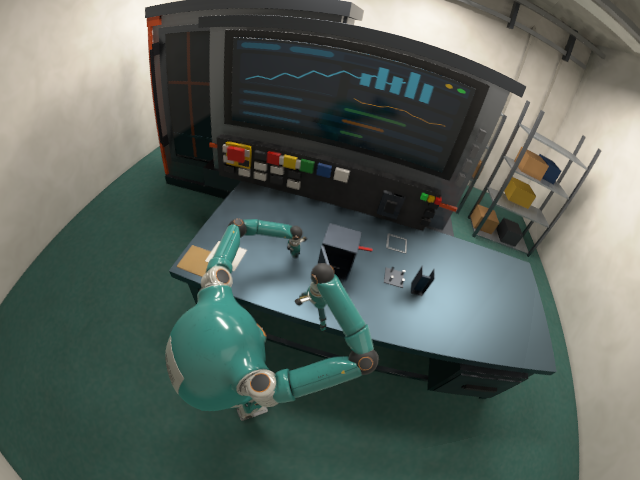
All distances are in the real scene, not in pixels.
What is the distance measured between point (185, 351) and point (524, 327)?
192.5 cm

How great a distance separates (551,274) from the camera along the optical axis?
2.87 metres

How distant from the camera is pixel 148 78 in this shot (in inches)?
116.35

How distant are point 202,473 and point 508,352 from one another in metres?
2.05

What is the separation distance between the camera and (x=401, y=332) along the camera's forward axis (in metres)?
1.34

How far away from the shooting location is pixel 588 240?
7.394ft

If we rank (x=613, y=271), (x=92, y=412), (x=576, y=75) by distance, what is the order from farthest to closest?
(x=576, y=75), (x=613, y=271), (x=92, y=412)

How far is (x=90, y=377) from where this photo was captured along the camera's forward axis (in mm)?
1427

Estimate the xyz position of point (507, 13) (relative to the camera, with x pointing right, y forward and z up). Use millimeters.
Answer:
(2577, 2251, 3113)

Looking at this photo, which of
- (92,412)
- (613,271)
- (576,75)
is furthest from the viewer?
(576,75)

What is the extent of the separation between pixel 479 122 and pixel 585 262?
2.60m

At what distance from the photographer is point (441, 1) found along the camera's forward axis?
97.91 inches

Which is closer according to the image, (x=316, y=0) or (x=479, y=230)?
(x=316, y=0)

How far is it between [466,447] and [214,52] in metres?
3.38

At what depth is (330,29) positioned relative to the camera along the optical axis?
1.21m

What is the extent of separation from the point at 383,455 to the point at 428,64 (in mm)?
2447

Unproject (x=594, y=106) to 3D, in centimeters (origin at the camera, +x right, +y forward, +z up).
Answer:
(381.9, 214.5, 185.7)

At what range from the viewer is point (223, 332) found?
2.637ft

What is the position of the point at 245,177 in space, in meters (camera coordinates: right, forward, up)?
(-0.566, 2.016, 0.475)

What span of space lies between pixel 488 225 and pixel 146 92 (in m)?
5.13

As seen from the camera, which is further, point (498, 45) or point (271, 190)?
point (498, 45)

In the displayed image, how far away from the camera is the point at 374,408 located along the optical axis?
67.52 inches

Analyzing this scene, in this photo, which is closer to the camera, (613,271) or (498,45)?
(613,271)
